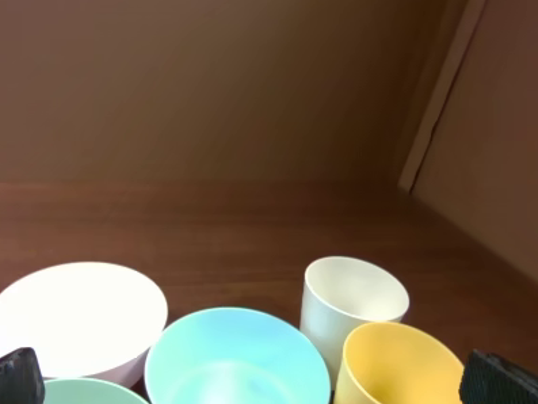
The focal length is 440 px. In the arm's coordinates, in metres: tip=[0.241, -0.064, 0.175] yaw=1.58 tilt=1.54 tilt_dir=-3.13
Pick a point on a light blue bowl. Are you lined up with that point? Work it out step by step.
Light blue bowl: at (237, 380)
Spot straight below the gripper: below the picture
Error right in the picture: about 0.011 m
Error up in the picture: about 0.172 m
Picture right, in the arm's axes = (cos(yaw), sin(yaw)) = (cos(1.58), sin(1.58)) = (-0.009, 1.000)
Picture up, in the arm's axes = (-sin(yaw), cos(yaw)) = (-1.000, -0.009)
Move = error right * picture right + error up * picture up = 0.011 * (-0.009, 1.000) + 0.172 * (-1.000, -0.009) = (-0.172, 0.009) m
Target = tip + move = (0.241, -0.064) + (-0.172, 0.009) = (0.069, -0.055) m
Distance to move = sqrt((-0.172)^2 + 0.009^2) = 0.172 m
Lined up (within 0.02 m)? 0.172 >= 0.02, so no
